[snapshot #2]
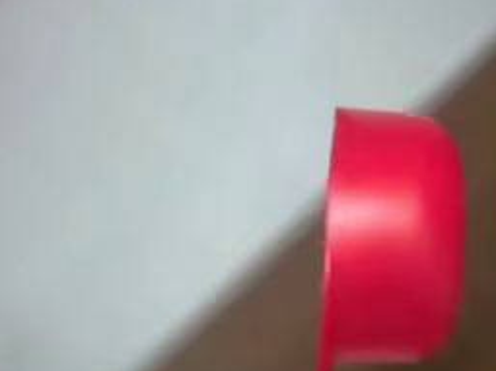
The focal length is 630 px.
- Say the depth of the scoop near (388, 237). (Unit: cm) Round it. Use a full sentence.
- The z-distance from the camera to the scoop near (388, 237) is 9 centimeters.
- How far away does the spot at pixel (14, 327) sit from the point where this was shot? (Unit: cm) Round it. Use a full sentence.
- The distance between the lens and the spot at pixel (14, 327) is 77 centimeters.
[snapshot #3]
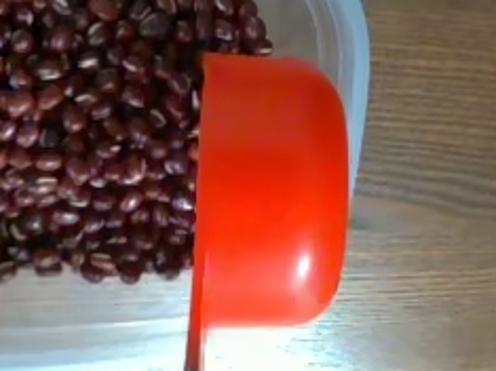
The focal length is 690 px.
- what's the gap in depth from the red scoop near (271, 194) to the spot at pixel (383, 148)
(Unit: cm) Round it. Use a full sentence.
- Along the depth axis, the spot at pixel (383, 148) lies beyond the red scoop near (271, 194) by 16 centimeters.
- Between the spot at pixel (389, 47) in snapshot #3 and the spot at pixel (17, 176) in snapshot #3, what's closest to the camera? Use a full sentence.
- Between the spot at pixel (389, 47) in snapshot #3 and the spot at pixel (17, 176) in snapshot #3, the lens is nearest to the spot at pixel (17, 176) in snapshot #3.
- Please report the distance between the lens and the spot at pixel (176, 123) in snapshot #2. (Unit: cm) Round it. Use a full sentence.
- The spot at pixel (176, 123) in snapshot #2 lies at roughly 63 centimeters from the camera.
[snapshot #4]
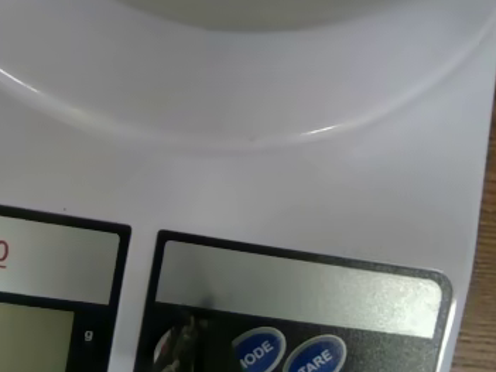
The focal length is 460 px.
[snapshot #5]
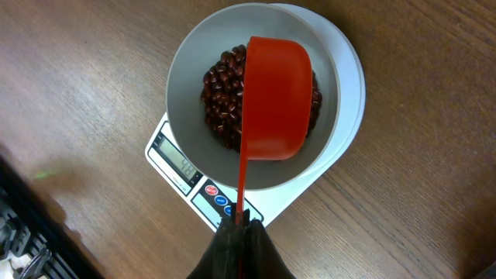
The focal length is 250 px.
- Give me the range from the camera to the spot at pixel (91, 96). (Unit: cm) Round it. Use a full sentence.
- The scene depth at the spot at pixel (91, 96) is 32 centimeters.
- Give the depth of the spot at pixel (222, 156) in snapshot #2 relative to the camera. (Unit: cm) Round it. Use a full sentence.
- The distance between the lens and the spot at pixel (222, 156) in snapshot #2 is 66 centimeters.
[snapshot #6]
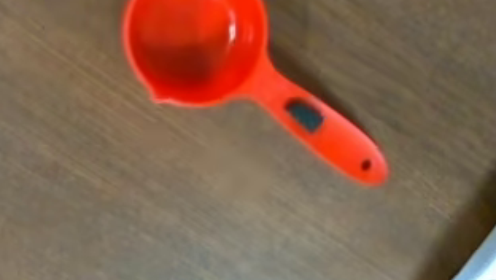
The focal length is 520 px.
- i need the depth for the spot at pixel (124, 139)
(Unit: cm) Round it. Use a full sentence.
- Relative to the camera, the spot at pixel (124, 139) sits at a depth of 23 centimeters.
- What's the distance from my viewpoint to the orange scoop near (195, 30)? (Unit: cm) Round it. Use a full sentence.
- In this image, the depth of the orange scoop near (195, 30) is roughly 22 centimeters.
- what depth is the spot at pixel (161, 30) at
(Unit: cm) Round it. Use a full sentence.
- The scene depth at the spot at pixel (161, 30) is 22 centimeters.
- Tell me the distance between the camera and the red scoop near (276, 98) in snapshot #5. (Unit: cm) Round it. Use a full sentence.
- The range from the camera to the red scoop near (276, 98) in snapshot #5 is 9 centimeters.
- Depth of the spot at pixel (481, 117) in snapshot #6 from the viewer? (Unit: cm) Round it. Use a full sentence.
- Seen from the camera, the spot at pixel (481, 117) in snapshot #6 lies at a depth of 27 centimeters.
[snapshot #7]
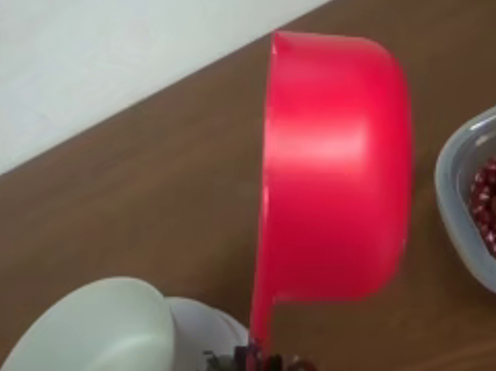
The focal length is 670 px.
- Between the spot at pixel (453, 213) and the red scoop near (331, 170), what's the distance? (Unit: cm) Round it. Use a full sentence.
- The straight-line distance between the spot at pixel (453, 213) and the red scoop near (331, 170) is 24 centimeters.
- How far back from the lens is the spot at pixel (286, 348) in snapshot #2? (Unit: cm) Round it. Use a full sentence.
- The spot at pixel (286, 348) in snapshot #2 is at a depth of 59 centimeters.
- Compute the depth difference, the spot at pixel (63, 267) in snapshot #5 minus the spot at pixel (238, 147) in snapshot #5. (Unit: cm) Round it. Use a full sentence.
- The range offset of the spot at pixel (63, 267) in snapshot #5 beyond the spot at pixel (238, 147) in snapshot #5 is 16 centimeters.
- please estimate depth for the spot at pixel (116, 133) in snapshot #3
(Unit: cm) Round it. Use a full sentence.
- From the look of it, the spot at pixel (116, 133) in snapshot #3 is 18 centimeters from the camera.
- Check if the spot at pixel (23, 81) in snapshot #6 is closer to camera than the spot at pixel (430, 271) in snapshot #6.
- Yep.
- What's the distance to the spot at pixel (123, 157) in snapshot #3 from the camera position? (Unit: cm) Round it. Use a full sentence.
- The scene depth at the spot at pixel (123, 157) in snapshot #3 is 18 centimeters.
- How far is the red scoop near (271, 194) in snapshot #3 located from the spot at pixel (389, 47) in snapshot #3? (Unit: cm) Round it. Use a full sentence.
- A straight line from the red scoop near (271, 194) in snapshot #3 to the spot at pixel (389, 47) in snapshot #3 would be 17 centimeters long.
